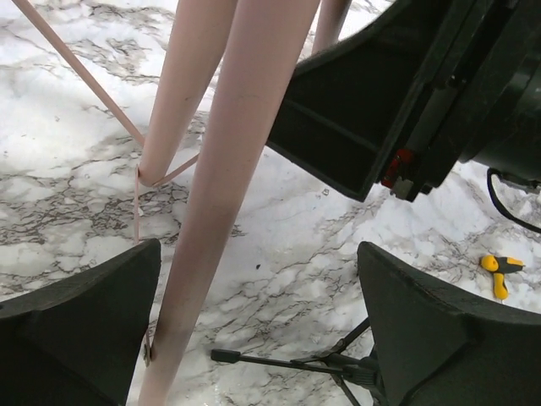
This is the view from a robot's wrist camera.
(1) how far forward along the tool axis is the screwdriver at x=499, y=266 relative to the finger tips
Tell me briefly.
Solution: Approx. 5.2 inches.
(2) whats the distance gripper tips -> the pink post at x=269, y=31
Tell me briefly.
Solution: About 3.7 inches from the pink post at x=269, y=31.
(3) Should the hand be moved left or right to match up with the screwdriver at x=499, y=266? Tell me briefly.
Solution: Right, judging by the image.
